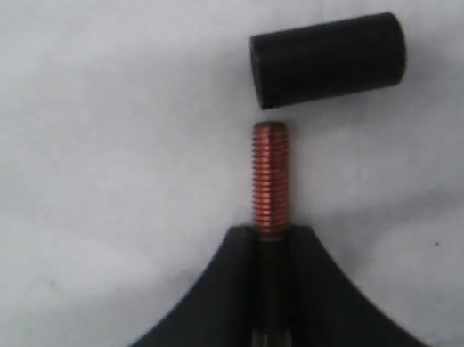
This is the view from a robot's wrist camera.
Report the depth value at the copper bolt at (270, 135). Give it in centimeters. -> Maybe 11.1 cm.
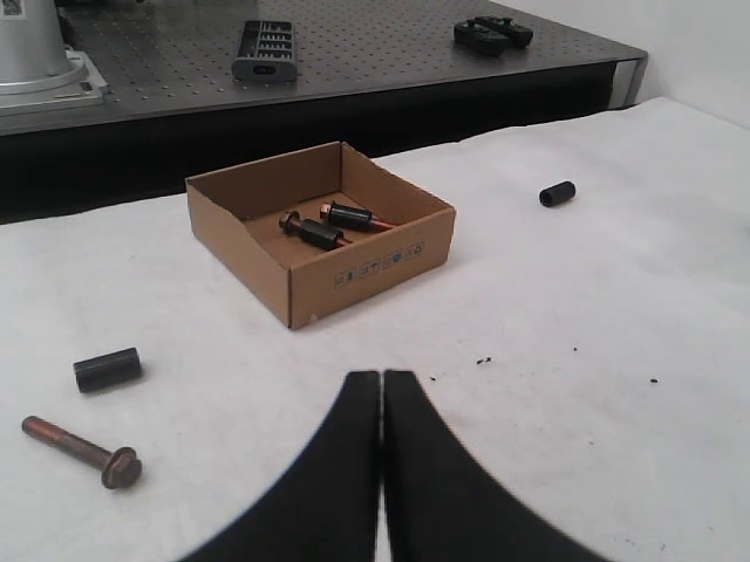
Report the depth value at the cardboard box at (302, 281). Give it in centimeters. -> Maybe 36.9 cm.
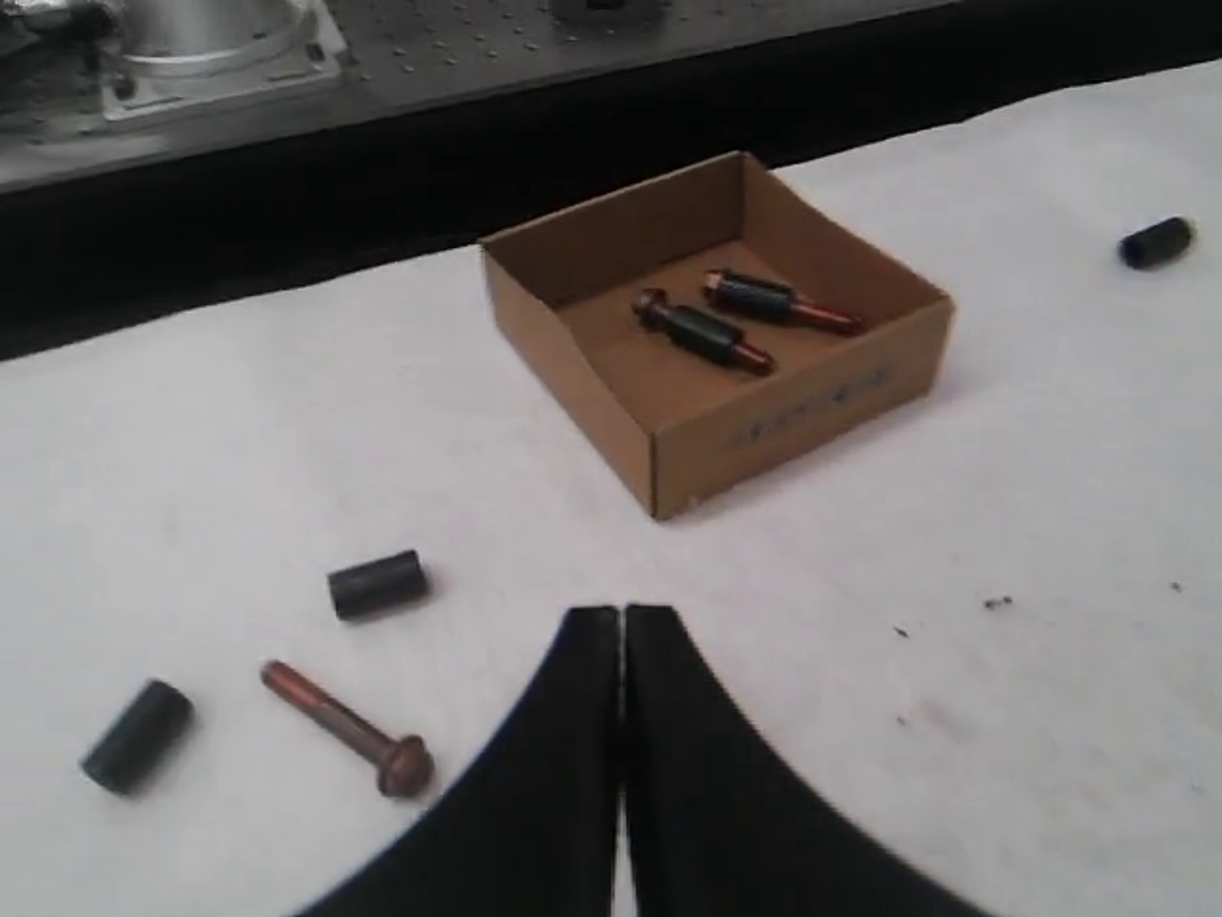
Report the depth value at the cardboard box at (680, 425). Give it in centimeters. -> Maybe 35.1 cm.
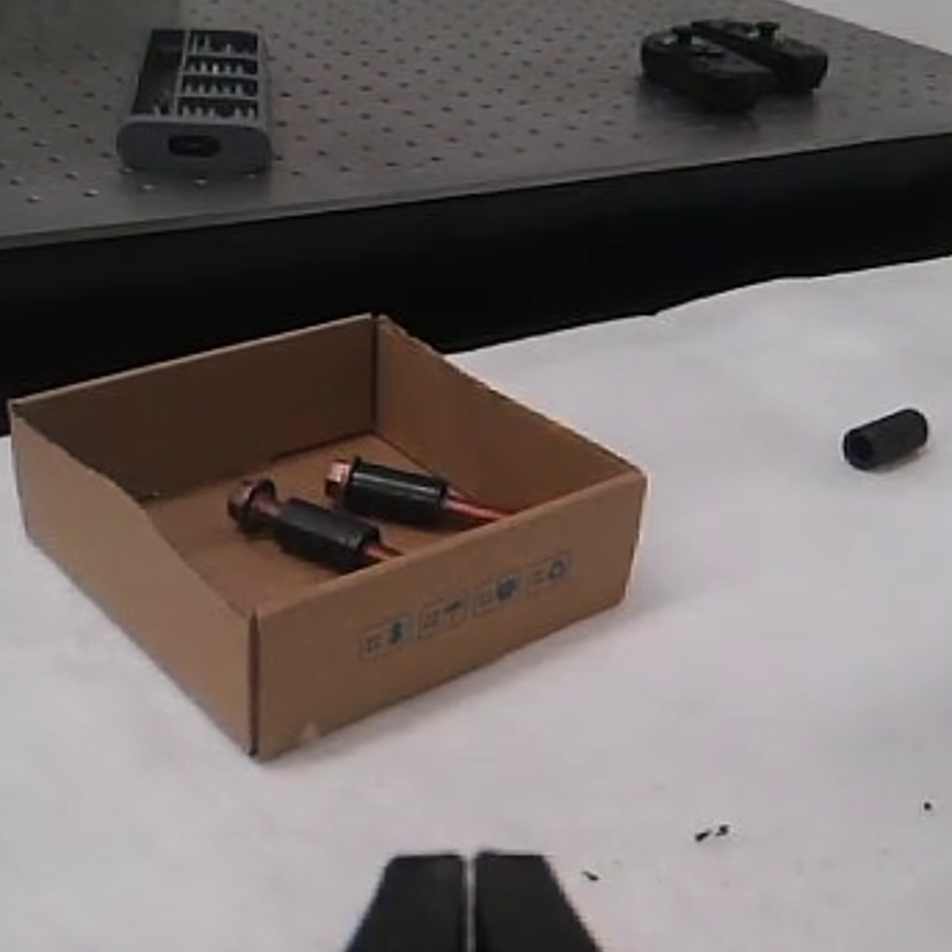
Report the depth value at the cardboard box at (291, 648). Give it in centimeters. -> Maybe 37.2 cm.
